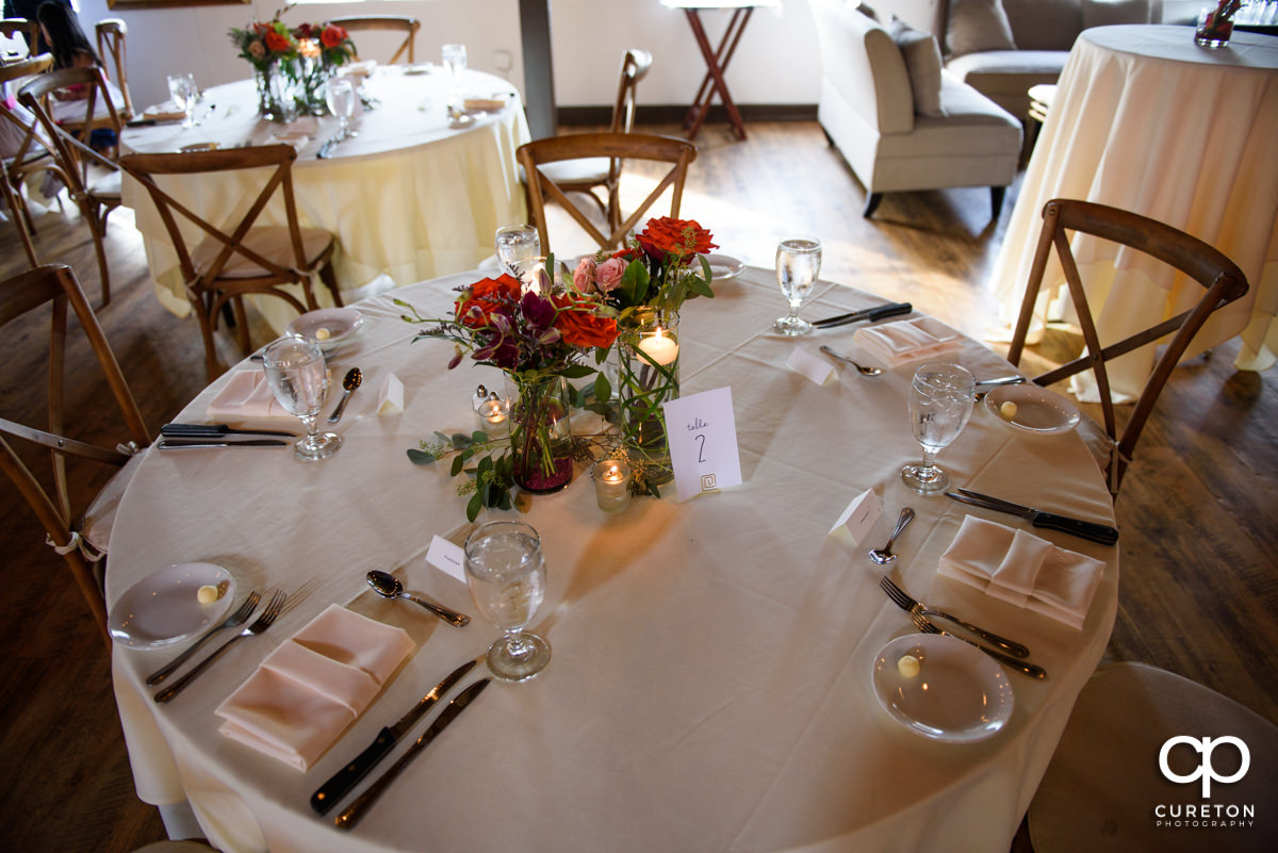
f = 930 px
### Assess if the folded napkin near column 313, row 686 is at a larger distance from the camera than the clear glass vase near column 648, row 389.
No.

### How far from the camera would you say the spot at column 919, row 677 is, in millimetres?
Approx. 952 millimetres.

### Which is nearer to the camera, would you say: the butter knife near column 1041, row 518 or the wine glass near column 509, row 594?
The wine glass.

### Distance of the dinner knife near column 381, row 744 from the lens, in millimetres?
Approx. 900 millimetres.

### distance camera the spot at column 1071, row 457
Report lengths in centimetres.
Approx. 125.5 centimetres.

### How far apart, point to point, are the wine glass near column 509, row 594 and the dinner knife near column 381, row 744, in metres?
Approx. 0.188 metres.

